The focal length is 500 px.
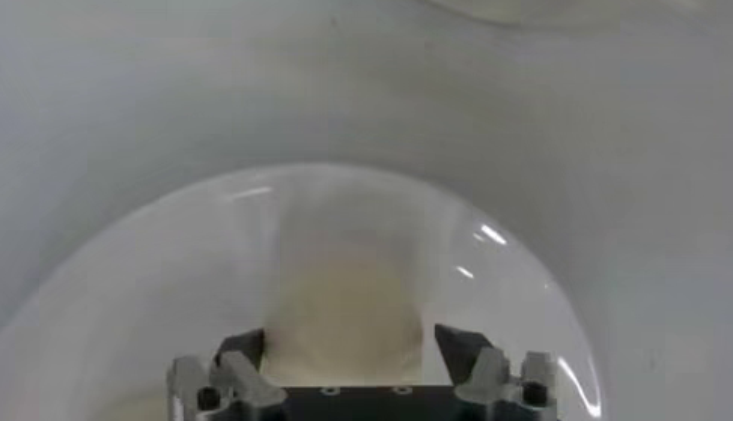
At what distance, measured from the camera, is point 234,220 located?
0.217 meters

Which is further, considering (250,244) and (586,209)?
(586,209)

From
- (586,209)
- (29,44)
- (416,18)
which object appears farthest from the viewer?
(586,209)

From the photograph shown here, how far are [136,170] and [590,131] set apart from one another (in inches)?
9.61

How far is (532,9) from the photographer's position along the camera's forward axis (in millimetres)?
280

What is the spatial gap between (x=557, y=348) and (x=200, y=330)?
0.589ft

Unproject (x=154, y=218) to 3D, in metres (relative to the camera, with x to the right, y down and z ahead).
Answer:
(-0.090, 0.003, 0.204)

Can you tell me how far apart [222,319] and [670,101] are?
283 mm

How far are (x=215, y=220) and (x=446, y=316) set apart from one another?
12.5cm

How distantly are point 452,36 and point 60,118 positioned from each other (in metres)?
0.196

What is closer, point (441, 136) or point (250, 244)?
point (250, 244)

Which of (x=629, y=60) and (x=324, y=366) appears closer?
(x=324, y=366)

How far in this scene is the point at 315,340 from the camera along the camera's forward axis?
237 mm

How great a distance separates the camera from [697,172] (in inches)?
12.24

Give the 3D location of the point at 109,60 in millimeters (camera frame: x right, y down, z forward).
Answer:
(-118, -69, 221)

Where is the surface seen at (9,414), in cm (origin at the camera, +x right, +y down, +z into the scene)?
(-15.0, 8.6, 19.4)

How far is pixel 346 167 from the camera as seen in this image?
0.754 feet

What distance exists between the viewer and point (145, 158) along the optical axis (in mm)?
224

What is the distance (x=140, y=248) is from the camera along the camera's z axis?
0.672ft

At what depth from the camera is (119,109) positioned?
0.727 ft

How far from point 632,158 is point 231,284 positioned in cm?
23.7

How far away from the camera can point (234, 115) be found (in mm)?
236

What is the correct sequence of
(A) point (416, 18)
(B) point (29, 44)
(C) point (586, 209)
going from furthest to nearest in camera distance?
(C) point (586, 209)
(A) point (416, 18)
(B) point (29, 44)
